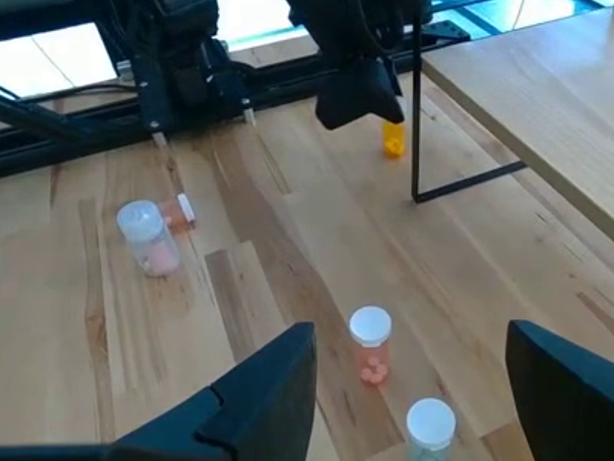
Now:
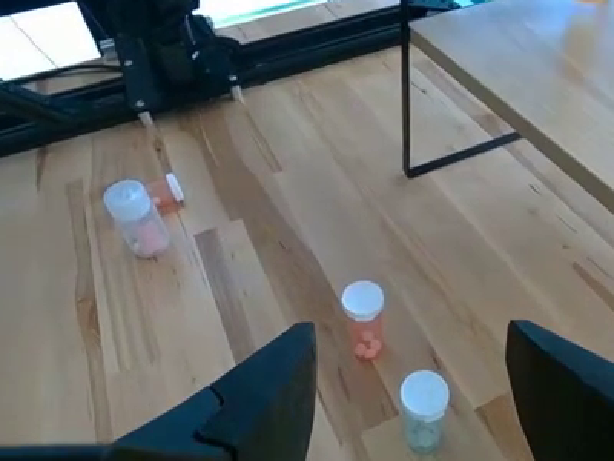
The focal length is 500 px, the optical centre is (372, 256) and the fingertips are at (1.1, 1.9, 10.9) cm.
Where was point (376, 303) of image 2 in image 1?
[383, 329]
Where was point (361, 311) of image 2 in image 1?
[368, 336]
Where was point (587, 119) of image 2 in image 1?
[593, 152]
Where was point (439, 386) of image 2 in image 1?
[445, 414]
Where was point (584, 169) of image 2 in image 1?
[585, 198]
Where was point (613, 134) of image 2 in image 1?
out of view
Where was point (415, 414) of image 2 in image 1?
[420, 442]
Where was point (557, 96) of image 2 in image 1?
[563, 128]
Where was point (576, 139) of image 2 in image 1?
[581, 171]
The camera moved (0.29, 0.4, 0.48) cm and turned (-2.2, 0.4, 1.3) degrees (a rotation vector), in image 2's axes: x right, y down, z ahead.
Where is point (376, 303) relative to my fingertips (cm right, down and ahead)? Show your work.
Match in image 1: (383, 329)
Lens distortion: small
Corrected for the turn = (383, 329) rotated by (2.2, -0.4, -1.3) degrees = (381, 309)
Parallax in y = 309 - 303 = 6 px, too small to triangulate
Depth by eye ≈ 31.0 cm
Right of the camera = (x - centre x) × depth / focal length = (376 - 372) × 31.0 / 500 = 0.2 cm
Down from the camera = (y - centre y) × depth / focal length = (303 - 256) × 31.0 / 500 = 2.9 cm
Offset = (right, down, depth) - fingertips = (0.2, 2.9, 31.0) - (1.1, 1.9, 10.9) = (-0.9, 1.0, 20.1) cm
If I closed now, would that point be between the fingertips? no
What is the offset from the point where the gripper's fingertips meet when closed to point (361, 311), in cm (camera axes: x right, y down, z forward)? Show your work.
Match in image 1: (368, 336)
Lens distortion: small
Corrected for the turn = (368, 336) rotated by (2.2, -0.4, -1.3) degrees = (366, 317)
Parallax in y = 317 - 311 = 6 px, too small to triangulate
Depth by eye ≈ 30.8 cm
Right of the camera = (x - centre x) × depth / focal length = (361 - 372) × 30.8 / 500 = -0.7 cm
Down from the camera = (y - centre y) × depth / focal length = (311 - 256) × 30.8 / 500 = 3.4 cm
Offset = (right, down, depth) - fingertips = (-0.7, 3.4, 30.8) - (1.1, 1.9, 10.9) = (-1.8, 1.5, 19.9) cm
If I closed now, would that point be between the fingertips? no
